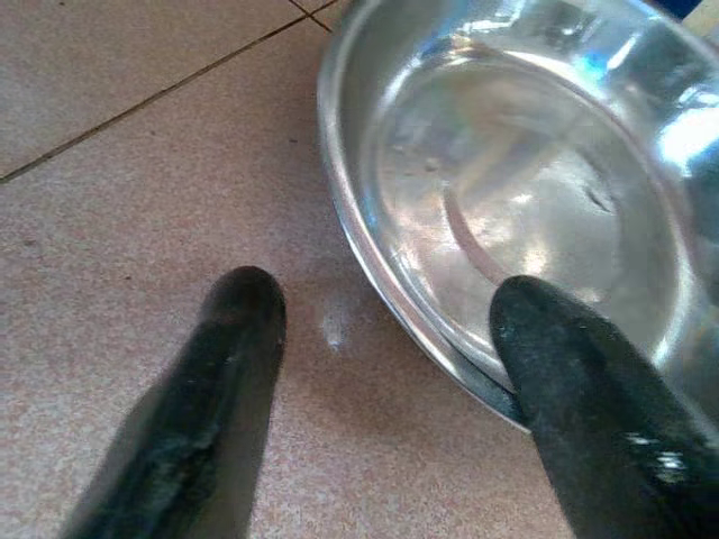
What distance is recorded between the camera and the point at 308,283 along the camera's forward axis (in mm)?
119

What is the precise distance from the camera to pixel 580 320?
76mm

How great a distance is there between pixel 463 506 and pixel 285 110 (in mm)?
125

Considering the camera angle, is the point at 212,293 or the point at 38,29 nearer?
the point at 212,293

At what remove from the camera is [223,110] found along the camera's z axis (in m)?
0.137

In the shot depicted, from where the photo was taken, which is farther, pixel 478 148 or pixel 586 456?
pixel 478 148

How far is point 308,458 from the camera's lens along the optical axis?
0.102 m

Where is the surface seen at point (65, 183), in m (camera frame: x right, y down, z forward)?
(-0.075, -0.021, 0.111)

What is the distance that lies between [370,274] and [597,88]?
0.461ft

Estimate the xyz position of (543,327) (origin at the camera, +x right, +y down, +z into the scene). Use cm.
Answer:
(3.2, 1.0, 8.0)

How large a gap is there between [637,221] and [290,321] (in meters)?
0.132

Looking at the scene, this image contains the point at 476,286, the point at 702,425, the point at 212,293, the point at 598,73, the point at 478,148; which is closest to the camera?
the point at 702,425

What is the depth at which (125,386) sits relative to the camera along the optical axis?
0.314ft

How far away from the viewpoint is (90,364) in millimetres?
95

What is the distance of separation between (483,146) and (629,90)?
71mm

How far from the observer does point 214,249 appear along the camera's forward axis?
0.379 ft

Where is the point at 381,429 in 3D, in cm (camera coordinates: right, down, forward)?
(0.4, 4.0, 11.1)

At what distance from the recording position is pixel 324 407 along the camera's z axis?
0.108 m

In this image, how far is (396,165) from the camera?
142 millimetres

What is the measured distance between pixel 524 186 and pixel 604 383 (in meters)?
0.103

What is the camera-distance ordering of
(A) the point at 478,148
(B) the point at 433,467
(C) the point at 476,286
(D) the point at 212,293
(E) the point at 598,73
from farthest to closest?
(E) the point at 598,73, (A) the point at 478,148, (C) the point at 476,286, (B) the point at 433,467, (D) the point at 212,293

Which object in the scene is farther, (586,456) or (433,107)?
(433,107)
